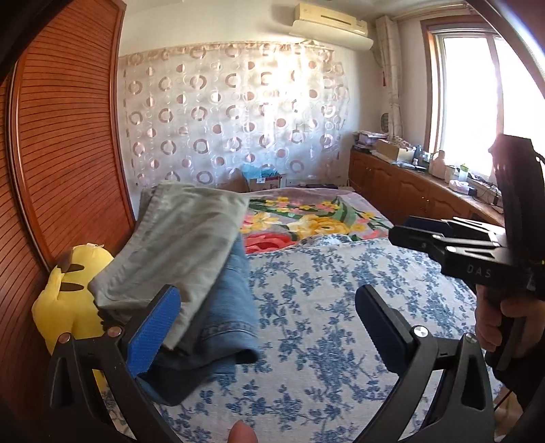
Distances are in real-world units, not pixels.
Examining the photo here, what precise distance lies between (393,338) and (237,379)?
8.02 inches

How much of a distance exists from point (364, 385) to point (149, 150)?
2193 mm

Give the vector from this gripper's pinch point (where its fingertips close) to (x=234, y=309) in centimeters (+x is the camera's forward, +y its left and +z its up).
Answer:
(4.7, 2.9, -3.7)

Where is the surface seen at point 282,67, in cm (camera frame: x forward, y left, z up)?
(156.3, -14.1, 153.5)

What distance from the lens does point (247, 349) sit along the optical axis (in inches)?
5.77

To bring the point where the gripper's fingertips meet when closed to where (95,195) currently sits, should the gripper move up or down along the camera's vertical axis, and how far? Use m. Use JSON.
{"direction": "up", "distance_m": 0.187}

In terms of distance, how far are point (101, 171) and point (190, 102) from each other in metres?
1.22

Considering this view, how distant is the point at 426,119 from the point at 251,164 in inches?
71.94

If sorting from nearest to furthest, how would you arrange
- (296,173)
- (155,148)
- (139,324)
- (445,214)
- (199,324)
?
(139,324), (199,324), (445,214), (155,148), (296,173)

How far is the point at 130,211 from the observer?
1.07m

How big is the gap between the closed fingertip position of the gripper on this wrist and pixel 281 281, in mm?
221

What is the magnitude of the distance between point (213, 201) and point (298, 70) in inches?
80.19

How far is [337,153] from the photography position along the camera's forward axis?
6.777 feet

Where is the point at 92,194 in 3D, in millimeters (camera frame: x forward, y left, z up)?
(677, 769, 152)

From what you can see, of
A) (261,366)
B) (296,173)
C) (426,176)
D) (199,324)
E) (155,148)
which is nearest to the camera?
(199,324)

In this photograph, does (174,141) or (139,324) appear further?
(174,141)

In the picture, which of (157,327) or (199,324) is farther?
(199,324)

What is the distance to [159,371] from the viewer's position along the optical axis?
5.19 inches

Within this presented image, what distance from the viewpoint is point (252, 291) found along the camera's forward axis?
326mm

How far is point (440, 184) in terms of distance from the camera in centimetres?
111.8

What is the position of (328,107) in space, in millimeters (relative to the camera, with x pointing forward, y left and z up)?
(1811, -618, 1234)

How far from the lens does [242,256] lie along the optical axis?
0.28 m

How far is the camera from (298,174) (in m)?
2.10

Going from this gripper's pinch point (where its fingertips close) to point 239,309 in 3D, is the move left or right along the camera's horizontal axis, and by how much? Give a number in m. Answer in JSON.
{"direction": "left", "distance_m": 0.025}

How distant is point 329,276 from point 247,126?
1823 millimetres

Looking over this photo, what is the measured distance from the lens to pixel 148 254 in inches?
7.44

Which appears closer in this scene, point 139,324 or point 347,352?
point 139,324
